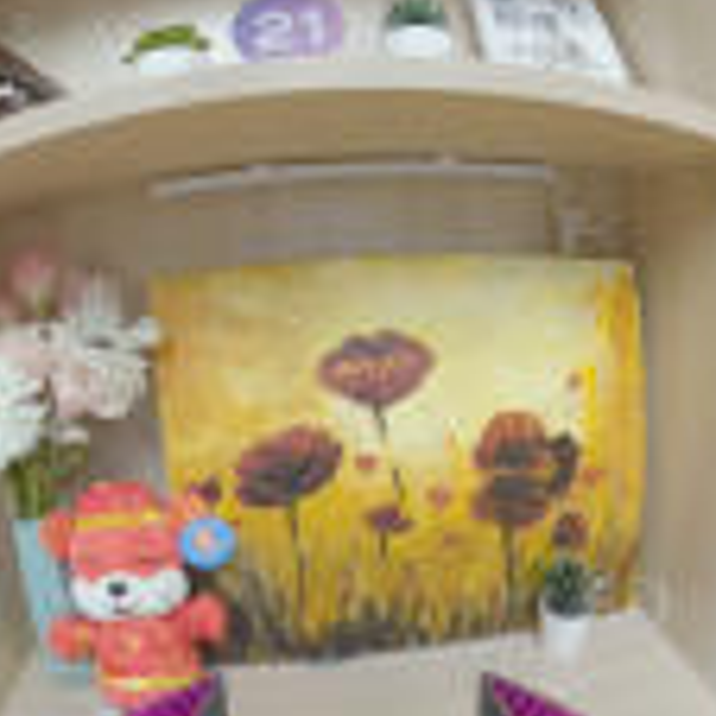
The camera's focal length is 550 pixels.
If you measured straight from point (548, 193) to point (503, 41) with a ruler, what would you get? 7 inches
Can you tell if point (567, 142) is more than 30 inches away from the camera? Nope
Let me know the depth of point (453, 427). 21 inches
distance camera point (472, 681) 19 inches
